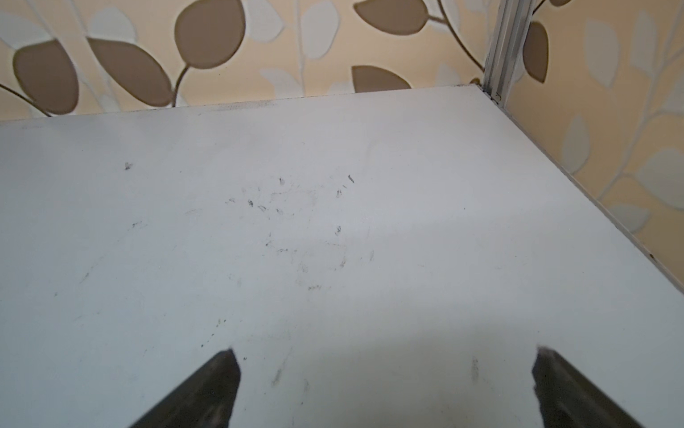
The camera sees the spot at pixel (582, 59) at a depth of 32.1 cm.
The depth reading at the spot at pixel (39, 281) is 26.2 cm.
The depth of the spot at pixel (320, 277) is 23.6 cm.
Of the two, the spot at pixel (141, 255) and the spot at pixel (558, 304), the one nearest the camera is the spot at pixel (558, 304).
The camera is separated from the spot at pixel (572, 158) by 35.4 cm.
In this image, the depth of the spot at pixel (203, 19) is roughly 41.6 cm.
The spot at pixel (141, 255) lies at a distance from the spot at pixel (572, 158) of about 48.1 cm.
